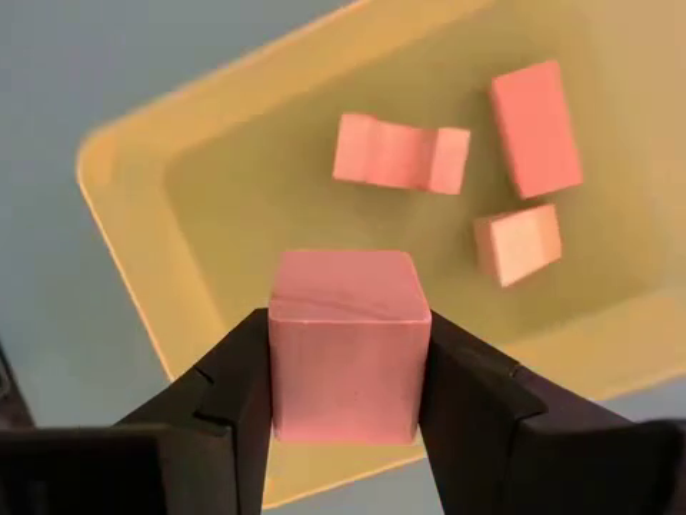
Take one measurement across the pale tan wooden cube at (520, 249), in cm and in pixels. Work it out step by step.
Physical size ≈ 3.1 cm
Edges: (513, 214), (526, 277)
Size in the image = sqrt((526 - 513)^2 + (277 - 214)^2) = 64 px
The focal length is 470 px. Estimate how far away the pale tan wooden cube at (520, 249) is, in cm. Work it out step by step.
Depth = focal length * physical size / size in the image = 470 * 3.1 / 64 = 22.8 cm
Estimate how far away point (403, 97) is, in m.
0.250
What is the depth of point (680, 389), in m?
0.251
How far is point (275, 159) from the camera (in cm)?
26.4
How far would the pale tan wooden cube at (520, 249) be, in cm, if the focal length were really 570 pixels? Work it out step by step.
Depth = focal length * physical size / size in the image = 570 * 3.1 / 64 = 27.6 cm
